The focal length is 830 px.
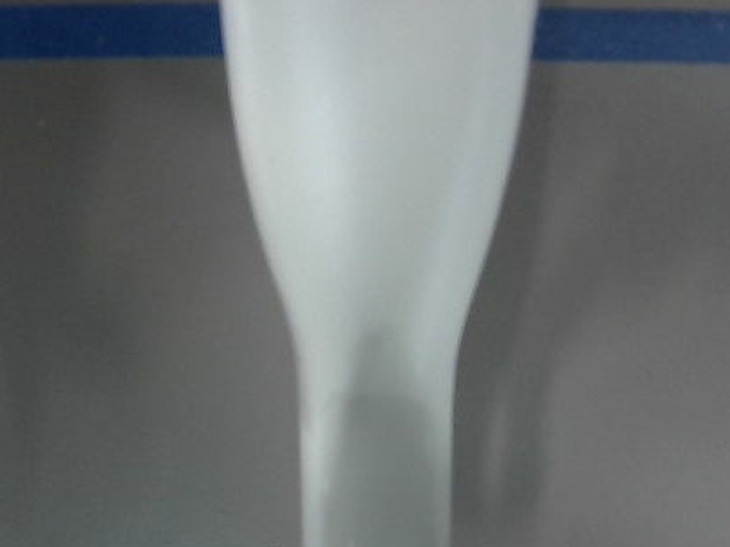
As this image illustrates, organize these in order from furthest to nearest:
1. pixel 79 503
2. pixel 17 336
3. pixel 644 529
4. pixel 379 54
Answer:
pixel 644 529
pixel 79 503
pixel 17 336
pixel 379 54

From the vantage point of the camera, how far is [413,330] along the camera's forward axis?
147mm

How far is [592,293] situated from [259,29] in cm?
10.3

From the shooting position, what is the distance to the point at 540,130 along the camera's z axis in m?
0.17

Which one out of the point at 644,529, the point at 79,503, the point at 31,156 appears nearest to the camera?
the point at 31,156

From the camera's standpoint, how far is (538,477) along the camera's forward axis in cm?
22.9

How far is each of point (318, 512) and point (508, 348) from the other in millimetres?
76

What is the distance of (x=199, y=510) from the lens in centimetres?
22.7

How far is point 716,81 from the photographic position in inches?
6.78

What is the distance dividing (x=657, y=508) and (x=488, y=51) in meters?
0.16

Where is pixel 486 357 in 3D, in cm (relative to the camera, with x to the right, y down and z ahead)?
(3.0, 2.1, 20.5)

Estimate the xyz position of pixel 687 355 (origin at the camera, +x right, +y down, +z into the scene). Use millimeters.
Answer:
(79, 20, 210)

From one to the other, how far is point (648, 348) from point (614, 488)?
49 mm

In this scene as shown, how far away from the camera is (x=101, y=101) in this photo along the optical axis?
0.16 m

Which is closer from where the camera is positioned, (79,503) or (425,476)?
(425,476)

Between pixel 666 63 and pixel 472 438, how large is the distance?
0.10m

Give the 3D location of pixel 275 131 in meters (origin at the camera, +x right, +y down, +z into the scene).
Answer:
(-0.015, -0.024, 0.143)

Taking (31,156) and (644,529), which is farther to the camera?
(644,529)

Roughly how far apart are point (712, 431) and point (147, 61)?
17.0 cm

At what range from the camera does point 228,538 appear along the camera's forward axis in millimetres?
234

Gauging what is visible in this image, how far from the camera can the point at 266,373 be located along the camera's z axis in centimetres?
20.3

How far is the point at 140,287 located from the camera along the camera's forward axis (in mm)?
186

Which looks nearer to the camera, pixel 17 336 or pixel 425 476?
pixel 425 476
